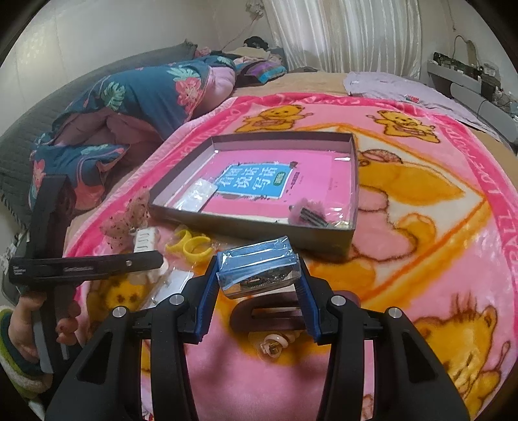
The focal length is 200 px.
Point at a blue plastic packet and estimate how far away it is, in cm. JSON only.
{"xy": [265, 266], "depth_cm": 9.8}
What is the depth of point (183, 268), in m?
0.203
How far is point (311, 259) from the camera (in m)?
0.194
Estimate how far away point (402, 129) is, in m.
0.366
